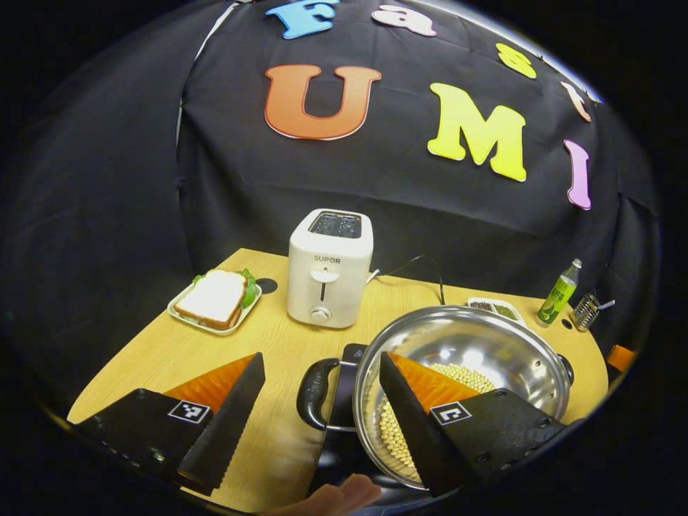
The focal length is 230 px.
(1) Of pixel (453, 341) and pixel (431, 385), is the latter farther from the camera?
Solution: Nope.
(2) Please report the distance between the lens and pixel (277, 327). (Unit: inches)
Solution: 12.8 inches or so.
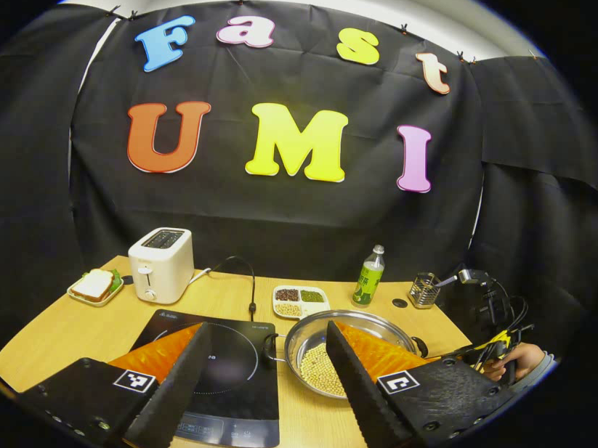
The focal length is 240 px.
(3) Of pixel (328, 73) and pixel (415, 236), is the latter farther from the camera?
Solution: Yep.
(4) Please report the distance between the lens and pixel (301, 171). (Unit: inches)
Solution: 30.8 inches or so.
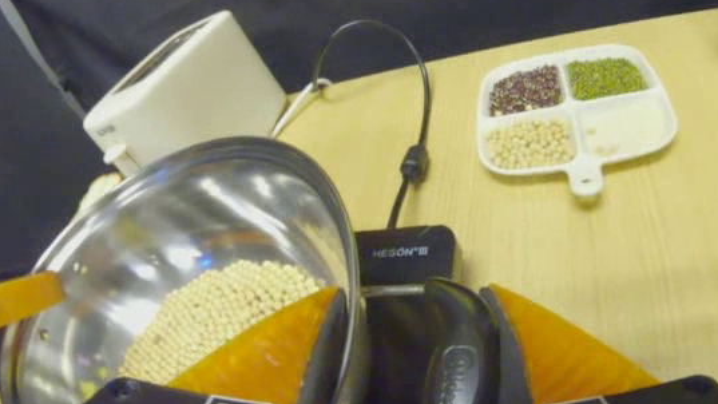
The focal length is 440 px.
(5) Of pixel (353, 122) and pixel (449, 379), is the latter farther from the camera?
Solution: Nope.
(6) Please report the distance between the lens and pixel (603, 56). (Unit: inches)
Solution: 13.4 inches or so.
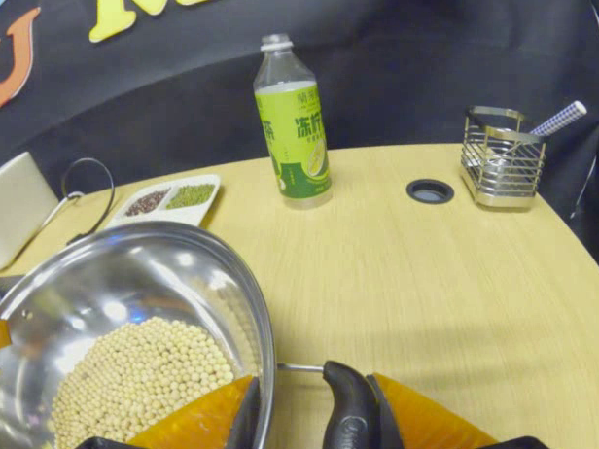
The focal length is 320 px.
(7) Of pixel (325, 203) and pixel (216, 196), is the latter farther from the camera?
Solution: Yep.
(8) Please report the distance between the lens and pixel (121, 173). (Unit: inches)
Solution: 24.5 inches or so.
